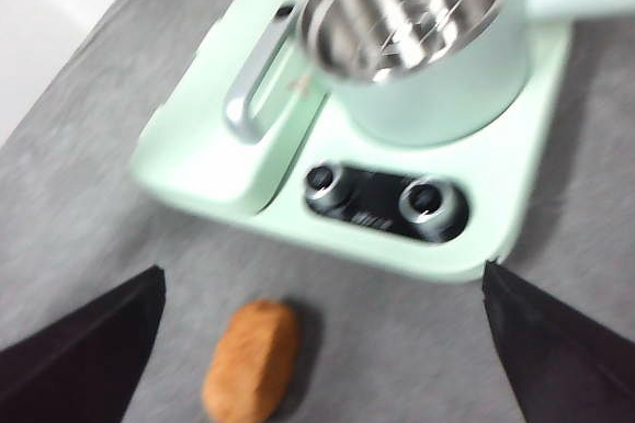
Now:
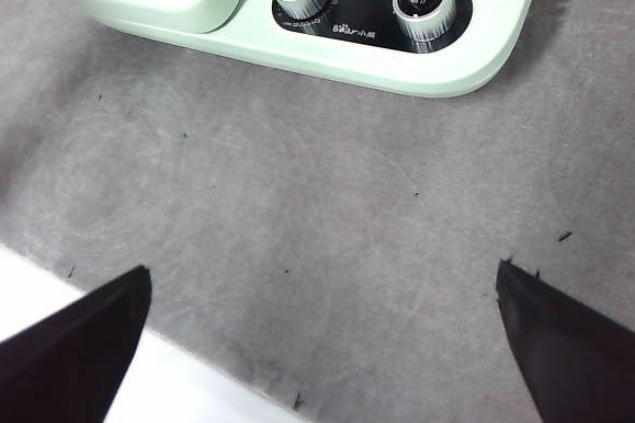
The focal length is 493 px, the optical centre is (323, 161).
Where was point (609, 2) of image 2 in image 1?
[604, 196]
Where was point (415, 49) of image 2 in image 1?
[427, 238]
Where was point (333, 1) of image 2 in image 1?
[354, 195]
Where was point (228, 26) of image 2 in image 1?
[266, 211]
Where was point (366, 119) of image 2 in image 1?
[389, 296]
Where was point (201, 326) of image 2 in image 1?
out of view
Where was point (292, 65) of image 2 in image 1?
[321, 245]
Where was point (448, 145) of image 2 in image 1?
[464, 325]
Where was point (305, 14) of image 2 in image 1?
[330, 204]
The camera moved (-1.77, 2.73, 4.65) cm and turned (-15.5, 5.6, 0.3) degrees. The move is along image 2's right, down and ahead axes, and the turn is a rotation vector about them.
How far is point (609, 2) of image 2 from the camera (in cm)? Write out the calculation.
Match in image 1: (604, 196)
Lens distortion: small
Corrected for the turn = (604, 196) rotated by (15.5, -5.6, -0.3) degrees = (547, 61)
Shift in x = 547 - 609 = -62 px
Pixels from centre = 547 - 323 = 224 px
Depth = (focal length * move right - pixels from centre * move ahead) / shift = (493 * (-1.77) - 224 * 4.65) / (-62) = (-872.61 - 1041.6) / (-62) = -1914.21 / (-62) = 30.9 cm
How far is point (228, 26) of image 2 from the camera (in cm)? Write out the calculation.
Match in image 1: (266, 211)
Lens distortion: small
Corrected for the turn = (266, 211) rotated by (15.5, -5.6, -0.3) degrees = (215, 77)
Shift in y = 77 - 26 = 51 px
Pixels from centre = 77 - 161 = -84 px
Depth = (focal length * move down - pixels from centre * move ahead) / shift = (493 * 2.73 - (-84) * 4.65) / 51 = (1345.89 - (-390.6)) / 51 = 1736.49 / 51 = 34.0 cm
